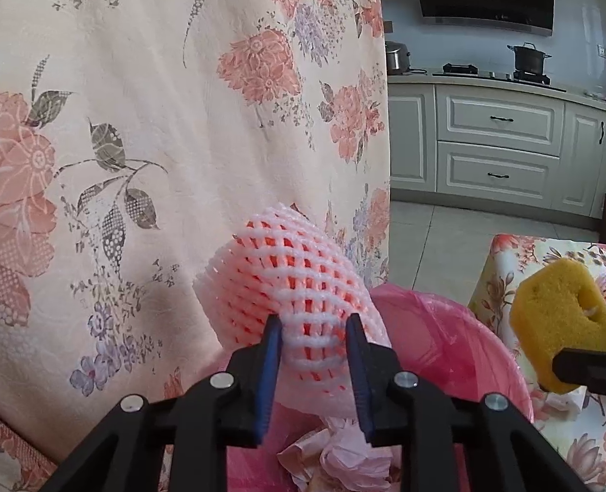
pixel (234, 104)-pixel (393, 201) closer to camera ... pixel (234, 104)
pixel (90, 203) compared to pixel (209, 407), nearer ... pixel (209, 407)
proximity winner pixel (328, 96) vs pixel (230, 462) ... pixel (230, 462)
